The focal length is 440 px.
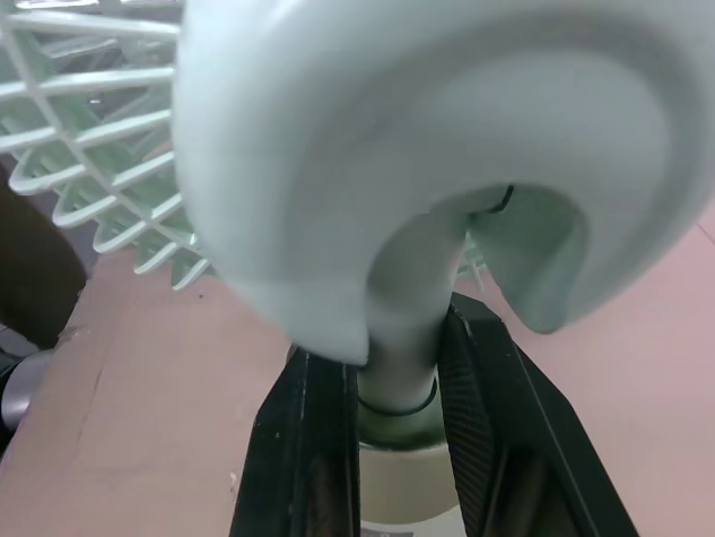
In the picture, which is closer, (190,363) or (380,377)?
(380,377)

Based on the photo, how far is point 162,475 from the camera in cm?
18.6

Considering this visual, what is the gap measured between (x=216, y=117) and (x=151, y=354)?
0.697ft

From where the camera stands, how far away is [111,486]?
0.604 ft

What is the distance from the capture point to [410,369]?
0.268 feet

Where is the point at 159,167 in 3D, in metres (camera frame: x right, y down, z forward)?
(-0.030, -0.015, 0.068)

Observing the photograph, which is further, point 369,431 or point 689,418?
point 689,418

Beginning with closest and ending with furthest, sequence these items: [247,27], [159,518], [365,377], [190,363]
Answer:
[247,27] < [365,377] < [159,518] < [190,363]

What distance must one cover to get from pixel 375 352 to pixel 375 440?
2.4 centimetres

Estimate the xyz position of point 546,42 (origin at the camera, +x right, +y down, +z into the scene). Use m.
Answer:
(0.019, -0.023, 0.045)

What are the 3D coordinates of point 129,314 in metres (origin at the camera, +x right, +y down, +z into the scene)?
(-0.127, 0.026, 0.247)

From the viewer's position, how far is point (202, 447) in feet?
0.637

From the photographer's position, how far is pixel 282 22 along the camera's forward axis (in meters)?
0.042

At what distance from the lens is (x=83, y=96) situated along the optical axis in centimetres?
6.3

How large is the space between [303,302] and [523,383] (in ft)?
0.111

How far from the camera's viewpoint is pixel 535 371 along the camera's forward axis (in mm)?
66

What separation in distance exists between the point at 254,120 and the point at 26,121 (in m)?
0.041

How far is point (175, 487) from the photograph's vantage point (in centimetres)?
18.3

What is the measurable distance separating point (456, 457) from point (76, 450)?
0.193 m

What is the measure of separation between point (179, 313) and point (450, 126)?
228mm

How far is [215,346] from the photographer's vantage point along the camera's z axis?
0.230 metres

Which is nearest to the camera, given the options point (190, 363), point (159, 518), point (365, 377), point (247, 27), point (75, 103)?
point (247, 27)

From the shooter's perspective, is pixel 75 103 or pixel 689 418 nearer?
pixel 75 103
